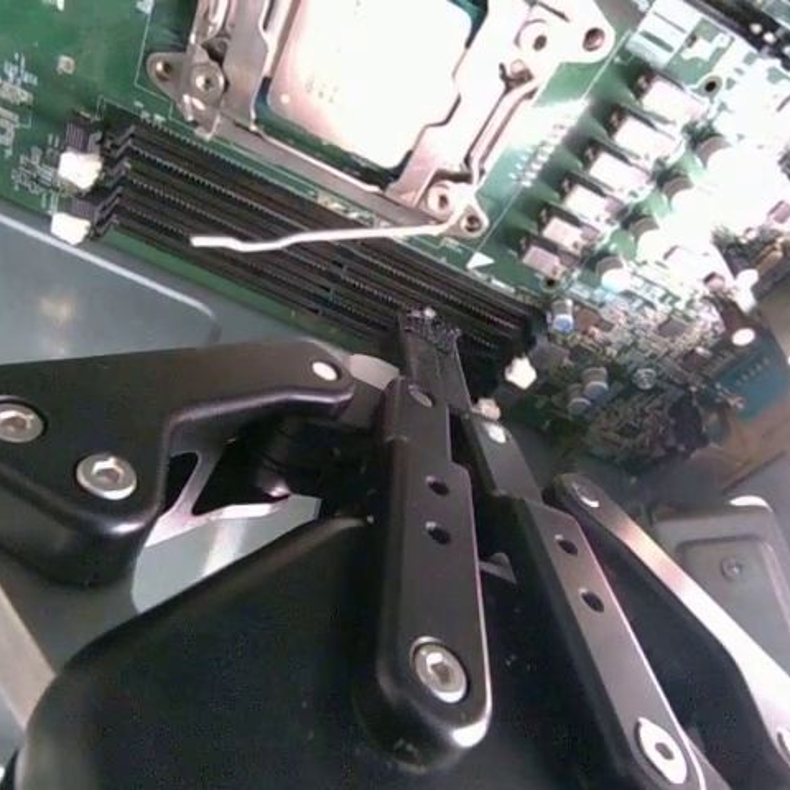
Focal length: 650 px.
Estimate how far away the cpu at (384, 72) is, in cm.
15.9
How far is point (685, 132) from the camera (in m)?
0.167
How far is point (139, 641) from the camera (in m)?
0.061
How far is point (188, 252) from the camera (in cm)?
20.9
